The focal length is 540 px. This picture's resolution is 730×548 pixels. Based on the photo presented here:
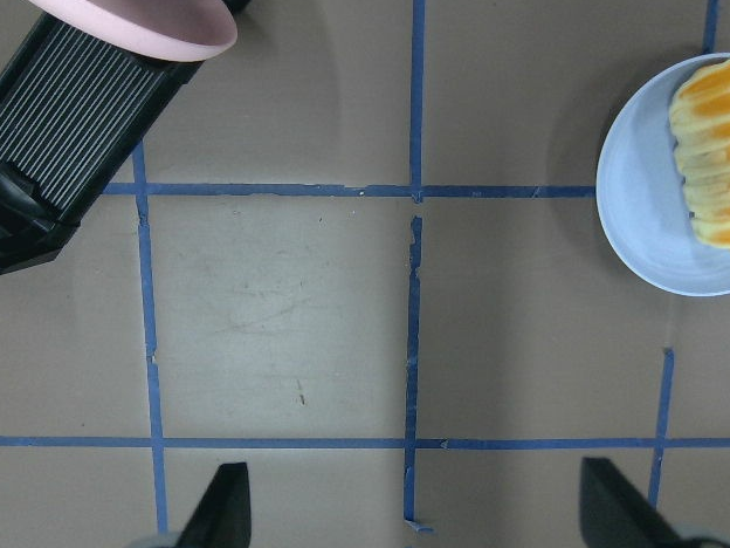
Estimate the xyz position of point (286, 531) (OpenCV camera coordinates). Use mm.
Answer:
(-78, 255, 536)

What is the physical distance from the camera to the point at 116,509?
1.740ft

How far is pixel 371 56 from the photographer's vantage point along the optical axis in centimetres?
45.5

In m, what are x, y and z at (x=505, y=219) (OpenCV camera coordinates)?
(0.125, -0.048, 0.482)

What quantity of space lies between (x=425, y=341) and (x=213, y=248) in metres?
0.21

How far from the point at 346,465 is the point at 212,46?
1.254ft

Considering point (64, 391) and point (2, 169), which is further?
point (64, 391)

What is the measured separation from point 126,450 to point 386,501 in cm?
25.5

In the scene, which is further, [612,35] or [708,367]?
[708,367]

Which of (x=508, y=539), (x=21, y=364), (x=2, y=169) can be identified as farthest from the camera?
(x=508, y=539)

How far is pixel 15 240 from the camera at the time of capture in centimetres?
43.5

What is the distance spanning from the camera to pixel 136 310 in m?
0.49

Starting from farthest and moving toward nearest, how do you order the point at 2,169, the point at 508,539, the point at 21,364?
the point at 508,539 → the point at 21,364 → the point at 2,169

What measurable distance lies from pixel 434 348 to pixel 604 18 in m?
0.32

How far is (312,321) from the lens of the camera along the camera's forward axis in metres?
0.50

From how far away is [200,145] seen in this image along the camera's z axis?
1.533ft

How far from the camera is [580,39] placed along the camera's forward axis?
454 mm

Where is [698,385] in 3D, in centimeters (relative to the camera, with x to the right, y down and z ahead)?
(31.7, 10.6, 51.1)

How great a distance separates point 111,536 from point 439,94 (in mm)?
524

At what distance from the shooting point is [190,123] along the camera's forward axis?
464mm

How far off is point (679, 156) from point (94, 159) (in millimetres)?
492

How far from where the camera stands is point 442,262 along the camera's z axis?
48.8 cm
